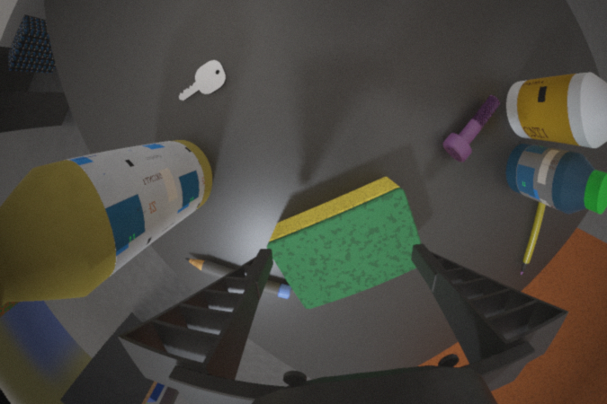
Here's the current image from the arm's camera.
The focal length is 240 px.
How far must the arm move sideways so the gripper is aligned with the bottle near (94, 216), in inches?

4.1 inches left.

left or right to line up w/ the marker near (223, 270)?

I'm going with left.

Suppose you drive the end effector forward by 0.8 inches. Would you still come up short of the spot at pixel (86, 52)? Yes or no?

Yes

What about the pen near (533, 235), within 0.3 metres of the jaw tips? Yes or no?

Yes

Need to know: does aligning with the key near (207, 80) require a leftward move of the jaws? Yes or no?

Yes

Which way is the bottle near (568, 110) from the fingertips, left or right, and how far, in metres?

Maybe 0.160 metres right.

